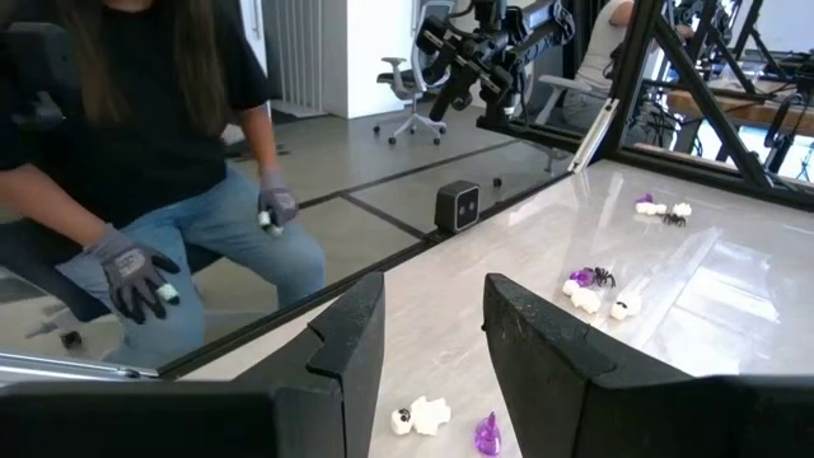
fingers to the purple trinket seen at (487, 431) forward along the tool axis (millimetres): 83
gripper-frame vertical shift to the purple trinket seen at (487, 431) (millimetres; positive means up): -135
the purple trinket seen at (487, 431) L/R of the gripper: right
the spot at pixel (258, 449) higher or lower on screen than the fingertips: lower
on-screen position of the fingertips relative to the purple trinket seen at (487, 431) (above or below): above
